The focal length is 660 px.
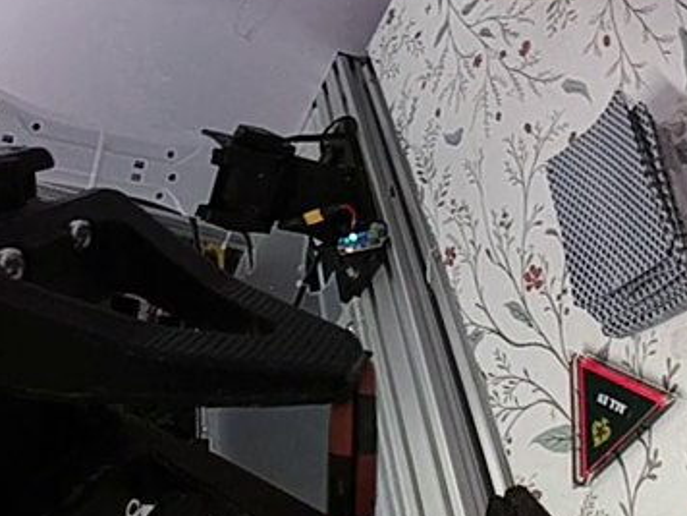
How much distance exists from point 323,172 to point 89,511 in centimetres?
46.4

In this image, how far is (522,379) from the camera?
14.03 inches

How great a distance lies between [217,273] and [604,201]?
0.22 m

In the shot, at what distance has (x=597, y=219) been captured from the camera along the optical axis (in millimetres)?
295

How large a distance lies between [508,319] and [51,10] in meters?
0.59

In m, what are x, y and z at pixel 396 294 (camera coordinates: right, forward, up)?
(0.041, 0.505, -0.028)

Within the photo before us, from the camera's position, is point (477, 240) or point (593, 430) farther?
point (477, 240)

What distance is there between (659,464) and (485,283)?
0.17m

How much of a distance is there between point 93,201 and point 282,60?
2.128ft

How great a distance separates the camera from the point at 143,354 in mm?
97

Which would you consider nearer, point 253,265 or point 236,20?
point 236,20

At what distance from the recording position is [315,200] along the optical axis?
577 millimetres

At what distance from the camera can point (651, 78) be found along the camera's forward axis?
0.996 ft

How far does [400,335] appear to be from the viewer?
488 mm

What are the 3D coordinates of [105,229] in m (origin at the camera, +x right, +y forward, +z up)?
(-0.049, 0.130, 0.005)

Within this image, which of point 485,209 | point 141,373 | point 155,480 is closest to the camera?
point 141,373

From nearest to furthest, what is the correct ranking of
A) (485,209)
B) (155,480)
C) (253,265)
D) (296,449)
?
(155,480) → (485,209) → (296,449) → (253,265)

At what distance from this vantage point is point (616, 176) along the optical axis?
28.5 cm

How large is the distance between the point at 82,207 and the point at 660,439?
0.822 feet

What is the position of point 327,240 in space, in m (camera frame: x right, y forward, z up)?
(-0.015, 0.583, 0.015)

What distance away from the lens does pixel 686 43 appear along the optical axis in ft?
0.93

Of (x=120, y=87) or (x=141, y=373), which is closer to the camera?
(x=141, y=373)

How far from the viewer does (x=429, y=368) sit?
1.458 feet
